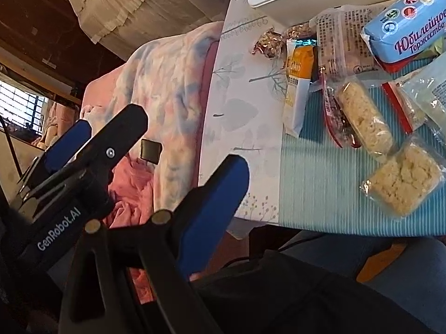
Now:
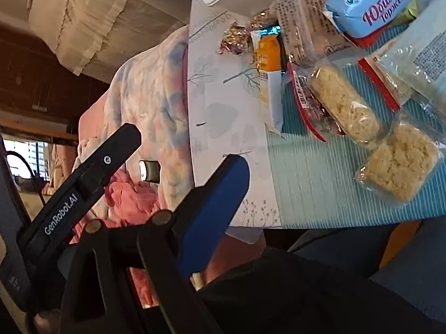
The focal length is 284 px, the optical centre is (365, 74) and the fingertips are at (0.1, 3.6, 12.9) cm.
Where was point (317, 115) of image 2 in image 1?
[337, 124]
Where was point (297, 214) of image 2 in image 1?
[296, 213]
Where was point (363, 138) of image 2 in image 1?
[377, 150]
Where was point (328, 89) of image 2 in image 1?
[353, 103]
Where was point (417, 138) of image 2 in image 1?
[424, 159]
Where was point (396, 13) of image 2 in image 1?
[423, 47]
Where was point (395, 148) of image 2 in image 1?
[402, 165]
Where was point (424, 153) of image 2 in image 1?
[428, 174]
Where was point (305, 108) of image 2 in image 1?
[329, 116]
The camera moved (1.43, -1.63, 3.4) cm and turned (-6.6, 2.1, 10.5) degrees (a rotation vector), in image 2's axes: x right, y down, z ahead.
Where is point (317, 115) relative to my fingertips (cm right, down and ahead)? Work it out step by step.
Same point in image 1: (337, 124)
Lens distortion: small
With the camera's turn undone = (337, 124) rotated by (6.6, -2.1, -10.5) degrees = (334, 96)
Shift in y = 96 − 115 = -19 px
Pixels from centre = 96 − 74 = 22 px
Depth = (focal length × move down − pixels from centre × move ahead) ÷ shift = (284 × (-1.63) − 22 × 3.4) ÷ (-19) = (-462.92 − 74.8) ÷ (-19) = -537.72 ÷ (-19) = 28.3 cm
Right of the camera ≈ -4.9 cm
Down from the camera ≈ 4.2 cm
Offset = (right, down, depth) − fingertips = (-4.9, 4.2, 28.3) − (0.1, 3.6, 12.9) = (-5.0, 0.6, 15.4) cm
Between the fingers? no
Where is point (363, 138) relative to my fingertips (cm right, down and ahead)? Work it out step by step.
Same point in image 1: (377, 150)
Lens distortion: small
With the camera's turn undone = (377, 150) rotated by (6.6, -2.1, -10.5) degrees = (377, 114)
Shift in y = 114 − 138 = -24 px
Pixels from centre = 114 − 74 = 40 px
Depth = (focal length × move down − pixels from centre × move ahead) ÷ shift = (284 × (-1.63) − 40 × 3.4) ÷ (-24) = (-462.92 − 136) ÷ (-24) = -598.92 ÷ (-24) = 25.0 cm
Right of the camera = (x − centre x) × depth ÷ focal length = (363 − 365) × 25.0 ÷ 284 = -0.2 cm
Down from the camera = (y − centre y) × depth ÷ focal length = (138 − 74) × 25.0 ÷ 284 = 5.6 cm
Offset = (right, down, depth) − fingertips = (-0.2, 5.6, 25.0) − (0.1, 3.6, 12.9) = (-0.3, 2.0, 12.1) cm
Between the fingers? no
